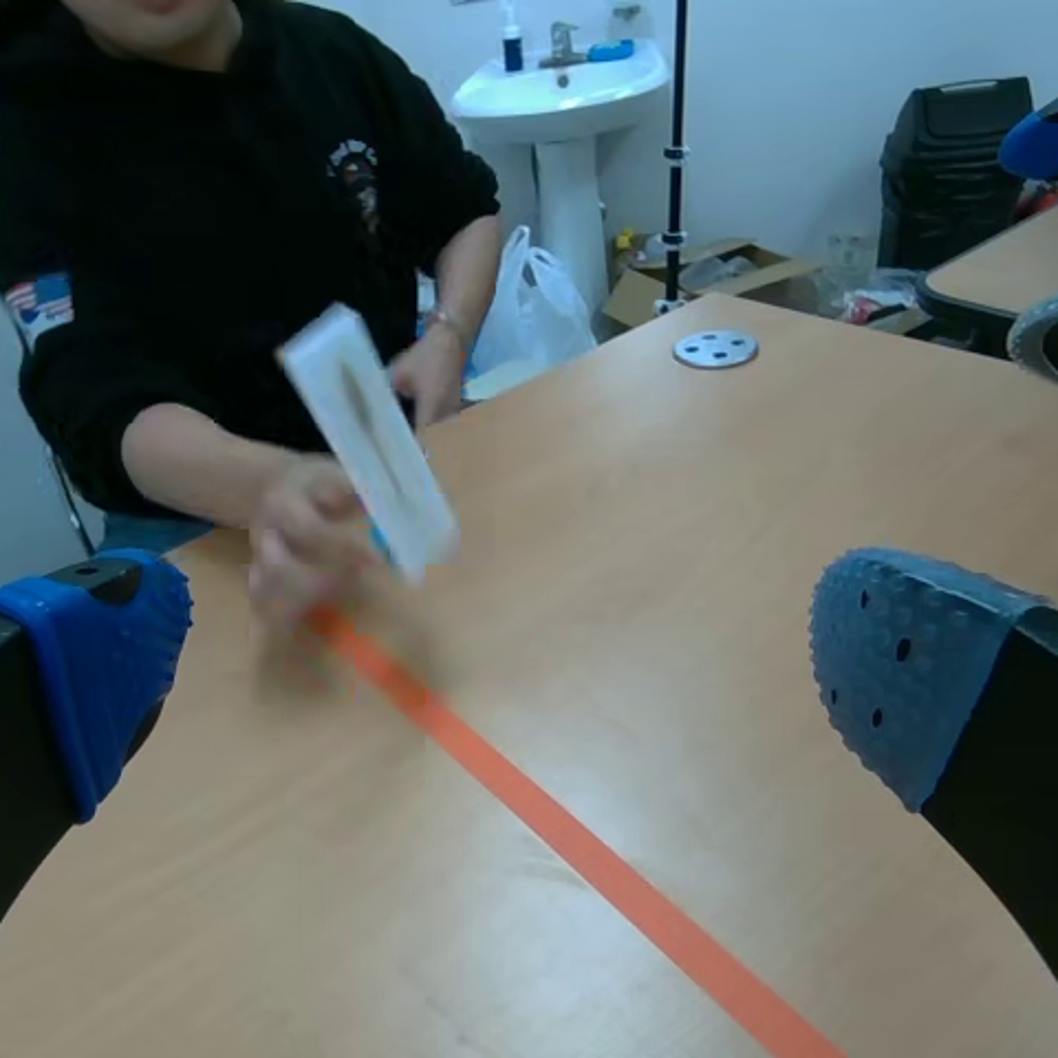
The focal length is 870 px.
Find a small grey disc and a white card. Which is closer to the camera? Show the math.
Small grey disc: pixel (713, 351), depth ≈ 81.4 cm
White card: pixel (333, 369), depth ≈ 41.5 cm
Compare the depths: 41.5 < 81.4
Closer: white card
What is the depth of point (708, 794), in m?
0.419
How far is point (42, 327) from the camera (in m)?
0.707
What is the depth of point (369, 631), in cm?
55.5
